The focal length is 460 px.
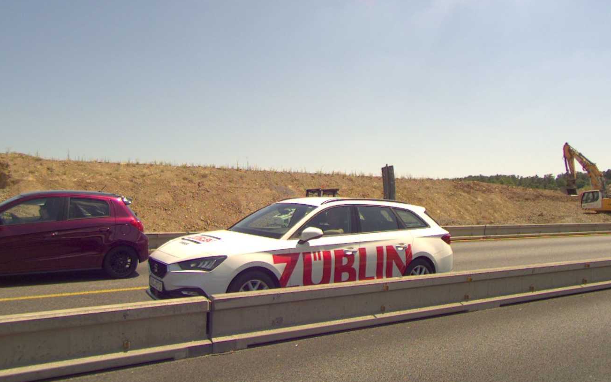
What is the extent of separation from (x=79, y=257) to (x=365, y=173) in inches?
1996

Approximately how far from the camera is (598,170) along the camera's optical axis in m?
50.1

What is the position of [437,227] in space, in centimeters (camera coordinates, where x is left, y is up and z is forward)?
(-195, -53, 707)

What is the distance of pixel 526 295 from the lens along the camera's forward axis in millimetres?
7207

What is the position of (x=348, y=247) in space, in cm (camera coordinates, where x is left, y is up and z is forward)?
(-54, -70, 600)

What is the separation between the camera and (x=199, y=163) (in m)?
45.0

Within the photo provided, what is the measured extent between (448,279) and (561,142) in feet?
176

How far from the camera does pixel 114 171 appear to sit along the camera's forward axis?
3819cm

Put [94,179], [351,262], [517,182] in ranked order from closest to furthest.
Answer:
[351,262] < [94,179] < [517,182]

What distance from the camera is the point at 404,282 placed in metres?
5.73

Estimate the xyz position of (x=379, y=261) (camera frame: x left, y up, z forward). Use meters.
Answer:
(-0.98, -0.91, 6.28)

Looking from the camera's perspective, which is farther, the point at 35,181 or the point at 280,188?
the point at 280,188

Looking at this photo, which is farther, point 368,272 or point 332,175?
point 332,175

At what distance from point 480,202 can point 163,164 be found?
40323mm

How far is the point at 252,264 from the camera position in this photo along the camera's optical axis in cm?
529

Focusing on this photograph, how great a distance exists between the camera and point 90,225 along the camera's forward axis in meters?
7.41

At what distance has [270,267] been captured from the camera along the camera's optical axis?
5363 millimetres

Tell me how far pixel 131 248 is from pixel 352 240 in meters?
4.08

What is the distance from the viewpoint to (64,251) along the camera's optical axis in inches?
283

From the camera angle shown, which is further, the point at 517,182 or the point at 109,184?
the point at 517,182

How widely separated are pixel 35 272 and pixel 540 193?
7736 centimetres

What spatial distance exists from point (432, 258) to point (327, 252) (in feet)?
6.31

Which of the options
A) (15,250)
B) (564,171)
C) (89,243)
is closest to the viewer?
(15,250)
